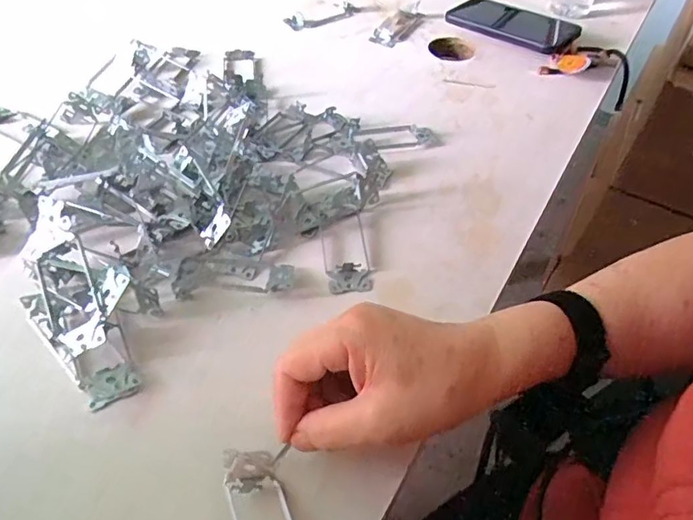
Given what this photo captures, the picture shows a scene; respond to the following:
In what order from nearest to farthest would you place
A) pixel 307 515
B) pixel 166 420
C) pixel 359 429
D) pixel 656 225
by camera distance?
pixel 359 429 < pixel 307 515 < pixel 166 420 < pixel 656 225

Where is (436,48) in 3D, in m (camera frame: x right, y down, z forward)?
(0.117, -0.274, 0.664)

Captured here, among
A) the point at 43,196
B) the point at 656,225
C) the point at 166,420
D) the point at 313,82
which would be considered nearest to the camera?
the point at 166,420

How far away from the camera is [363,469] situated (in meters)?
0.314

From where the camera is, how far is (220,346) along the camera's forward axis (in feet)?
1.236

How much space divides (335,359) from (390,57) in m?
0.472

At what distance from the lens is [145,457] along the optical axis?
1.065 ft

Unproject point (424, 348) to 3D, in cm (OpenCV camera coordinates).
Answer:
(4.2, 4.8, 27.5)

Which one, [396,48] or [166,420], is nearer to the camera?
[166,420]

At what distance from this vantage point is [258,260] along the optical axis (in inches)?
16.57

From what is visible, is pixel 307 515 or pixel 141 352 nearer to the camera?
pixel 307 515

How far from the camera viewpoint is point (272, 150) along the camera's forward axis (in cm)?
50.4

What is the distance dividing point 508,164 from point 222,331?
1.065 ft

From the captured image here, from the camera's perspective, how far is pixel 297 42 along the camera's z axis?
639 millimetres

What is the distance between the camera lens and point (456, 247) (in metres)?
0.443

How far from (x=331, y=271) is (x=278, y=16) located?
43.5 cm

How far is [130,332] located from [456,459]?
249 mm

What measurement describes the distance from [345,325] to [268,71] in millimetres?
416

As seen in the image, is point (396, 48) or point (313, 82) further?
point (396, 48)

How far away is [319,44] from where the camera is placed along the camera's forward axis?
0.642 meters

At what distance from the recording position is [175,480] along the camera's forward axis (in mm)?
317

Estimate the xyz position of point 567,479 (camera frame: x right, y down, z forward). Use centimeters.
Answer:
(14.0, 13.9, 32.5)

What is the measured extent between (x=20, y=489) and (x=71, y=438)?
0.122ft
